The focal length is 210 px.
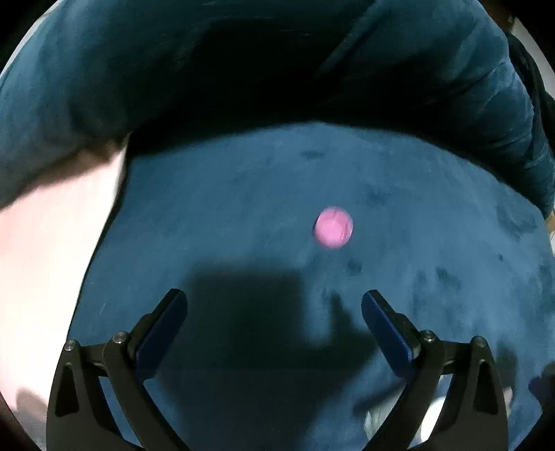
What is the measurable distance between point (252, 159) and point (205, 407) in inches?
8.28

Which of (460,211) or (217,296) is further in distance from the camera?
(460,211)

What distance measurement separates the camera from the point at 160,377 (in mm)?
107

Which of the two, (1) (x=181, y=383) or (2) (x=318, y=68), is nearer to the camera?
(1) (x=181, y=383)

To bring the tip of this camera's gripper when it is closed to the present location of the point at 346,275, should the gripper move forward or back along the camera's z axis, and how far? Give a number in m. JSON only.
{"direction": "forward", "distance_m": 0.020}

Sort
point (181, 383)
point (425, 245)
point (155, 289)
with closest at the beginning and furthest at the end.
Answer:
point (181, 383) → point (155, 289) → point (425, 245)

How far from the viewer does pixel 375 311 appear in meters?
0.091

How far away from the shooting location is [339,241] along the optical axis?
0.530ft

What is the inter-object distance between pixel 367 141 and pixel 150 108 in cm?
23.6

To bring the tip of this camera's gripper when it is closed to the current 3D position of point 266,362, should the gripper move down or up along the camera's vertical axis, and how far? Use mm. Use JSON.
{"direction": "down", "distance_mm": 51}

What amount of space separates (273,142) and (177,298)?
0.173 metres

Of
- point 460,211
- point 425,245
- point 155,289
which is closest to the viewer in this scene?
point 155,289

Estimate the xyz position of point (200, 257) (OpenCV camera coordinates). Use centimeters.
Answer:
(-5.7, 2.0, 15.2)

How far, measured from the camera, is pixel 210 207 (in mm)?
171

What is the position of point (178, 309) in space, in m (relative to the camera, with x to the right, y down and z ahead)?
(-0.050, 0.040, 0.095)

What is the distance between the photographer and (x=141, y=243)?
153mm

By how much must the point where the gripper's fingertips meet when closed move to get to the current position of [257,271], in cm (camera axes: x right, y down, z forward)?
(-1.4, -0.6, 1.9)

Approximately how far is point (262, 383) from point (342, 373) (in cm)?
5.5

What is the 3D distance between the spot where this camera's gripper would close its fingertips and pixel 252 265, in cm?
2.9

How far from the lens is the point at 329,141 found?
0.695 feet

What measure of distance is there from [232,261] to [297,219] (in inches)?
2.37

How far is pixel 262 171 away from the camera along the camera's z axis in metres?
0.189

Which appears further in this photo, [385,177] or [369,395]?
[385,177]

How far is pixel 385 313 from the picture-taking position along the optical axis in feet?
0.273

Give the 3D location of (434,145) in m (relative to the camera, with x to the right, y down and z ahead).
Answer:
(0.237, -0.129, 0.237)

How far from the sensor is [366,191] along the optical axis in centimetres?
18.6

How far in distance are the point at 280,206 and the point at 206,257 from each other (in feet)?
0.236
